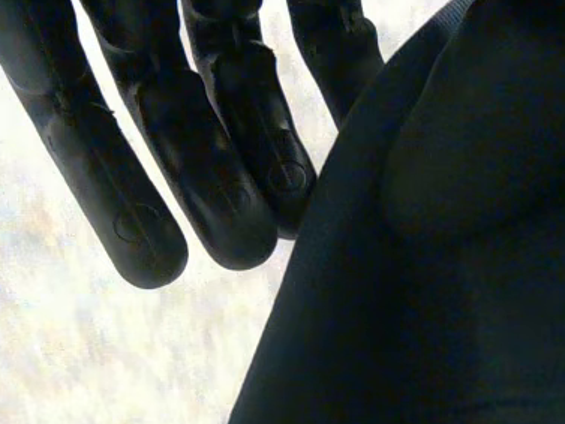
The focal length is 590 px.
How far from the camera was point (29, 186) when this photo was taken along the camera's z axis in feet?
2.077

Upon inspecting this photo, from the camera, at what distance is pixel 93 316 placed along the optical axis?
25.34 inches

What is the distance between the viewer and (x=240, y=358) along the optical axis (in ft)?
2.234

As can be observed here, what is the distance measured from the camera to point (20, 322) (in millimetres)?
626

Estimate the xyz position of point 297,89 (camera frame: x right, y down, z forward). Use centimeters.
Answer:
(1.9, -14.4, 71.5)

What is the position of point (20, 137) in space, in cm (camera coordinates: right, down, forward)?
(-27.2, -7.7, 63.3)

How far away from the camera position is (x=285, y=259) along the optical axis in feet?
2.287

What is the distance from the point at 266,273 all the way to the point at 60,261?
0.226m

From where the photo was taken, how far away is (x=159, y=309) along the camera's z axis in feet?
2.167

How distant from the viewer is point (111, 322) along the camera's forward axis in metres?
0.648

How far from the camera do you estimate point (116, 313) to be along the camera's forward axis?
0.649 metres

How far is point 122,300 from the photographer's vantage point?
651mm

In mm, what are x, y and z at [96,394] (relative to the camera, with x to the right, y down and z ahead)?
(-206, 203, 641)
